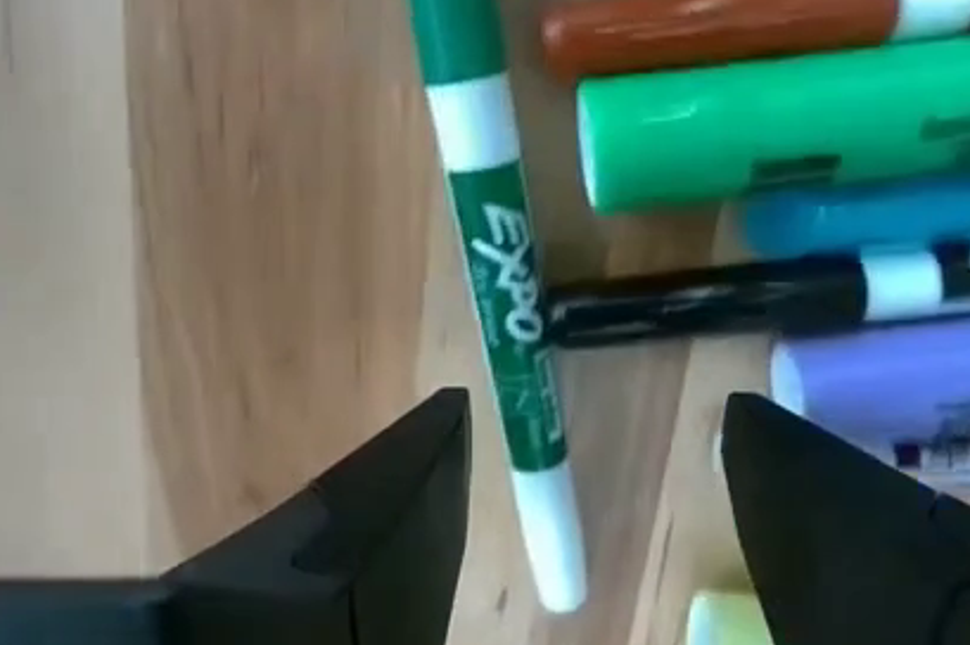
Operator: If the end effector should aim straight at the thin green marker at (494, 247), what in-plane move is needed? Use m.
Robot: 0.017m to the left and 0.025m up
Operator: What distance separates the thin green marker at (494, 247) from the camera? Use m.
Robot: 0.108m
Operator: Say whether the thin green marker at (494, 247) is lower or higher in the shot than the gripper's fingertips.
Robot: higher
